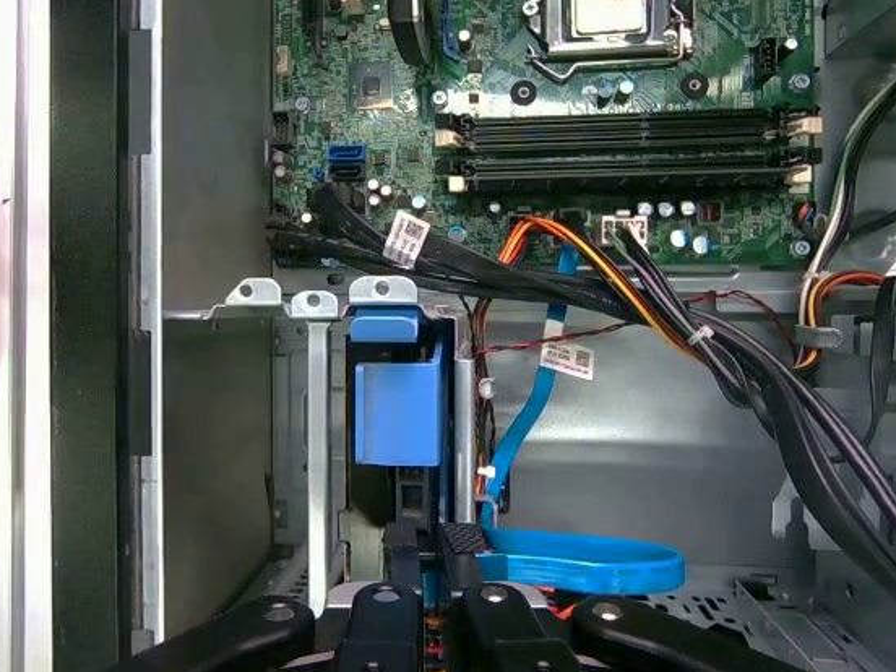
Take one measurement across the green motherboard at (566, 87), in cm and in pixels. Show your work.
True size ≈ 24.6 cm
Opposite edges: (275, 87), (814, 87)
Apparent size = 814 - 275 = 539 px
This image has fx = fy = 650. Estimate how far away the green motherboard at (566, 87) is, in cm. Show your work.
Depth = focal length * true size / apparent size = 650 * 24.6 / 539 = 29.7 cm
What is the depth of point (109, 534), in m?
0.16
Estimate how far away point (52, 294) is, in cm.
16.2
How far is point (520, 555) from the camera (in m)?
0.16
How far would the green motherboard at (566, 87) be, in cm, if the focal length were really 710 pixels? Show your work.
Depth = focal length * true size / apparent size = 710 * 24.6 / 539 = 32.4 cm
